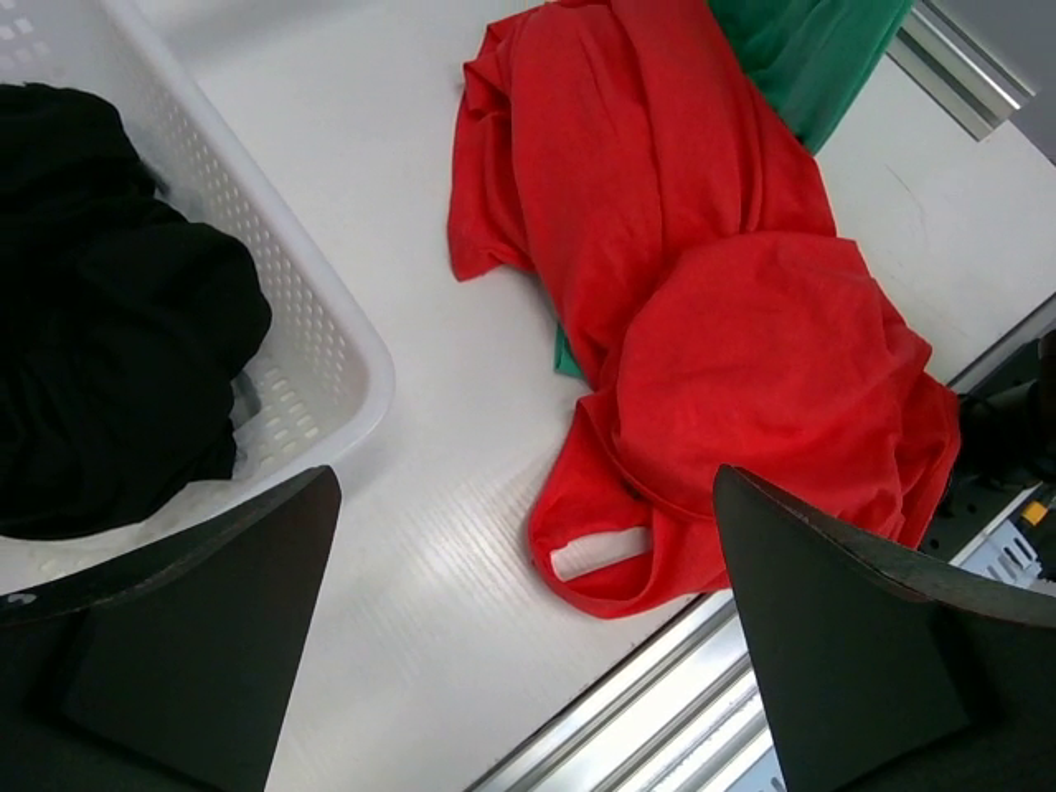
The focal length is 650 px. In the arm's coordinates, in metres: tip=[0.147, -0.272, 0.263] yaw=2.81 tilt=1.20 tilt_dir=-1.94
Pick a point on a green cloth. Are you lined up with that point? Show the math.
Green cloth: pixel (809, 53)
Going straight down, the gripper lands at: (489, 563)
Offset right in the picture ~ 0.184 m
Offset up in the picture ~ 0.290 m
Picture right, in the arm's axes = (cos(yaw), sin(yaw)) = (cos(2.81), sin(2.81)) = (-0.946, 0.326)
Picture up, in the arm's axes = (-sin(yaw), cos(yaw)) = (-0.326, -0.946)
Move = offset right * picture right + offset up * picture up = 0.184 * (-0.946, 0.326) + 0.290 * (-0.326, -0.946) = (-0.269, -0.214) m
New position = tip + move = (0.147, -0.272) + (-0.269, -0.214) = (-0.122, -0.486) m
Distance to move = sqrt((-0.269)**2 + (-0.214)**2) = 0.344 m
Lined up (within 0.02 m)? 0.344 >= 0.02, so no
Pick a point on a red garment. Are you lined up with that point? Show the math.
Red garment: pixel (629, 172)
Going straight down, the gripper lands at: (489, 563)
Offset right in the picture ~ 0.083 m
Offset up in the picture ~ 0.236 m
Picture right, in the arm's axes = (cos(yaw), sin(yaw)) = (cos(2.81), sin(2.81)) = (-0.946, 0.326)
Picture up, in the arm's axes = (-sin(yaw), cos(yaw)) = (-0.326, -0.946)
Move = offset right * picture right + offset up * picture up = 0.083 * (-0.946, 0.326) + 0.236 * (-0.326, -0.946) = (-0.155, -0.196) m
New position = tip + move = (0.147, -0.272) + (-0.155, -0.196) = (-0.008, -0.468) m
Distance to move = sqrt((-0.155)**2 + (-0.196)**2) = 0.250 m
Lined up (within 0.02 m)? 0.250 >= 0.02, so no
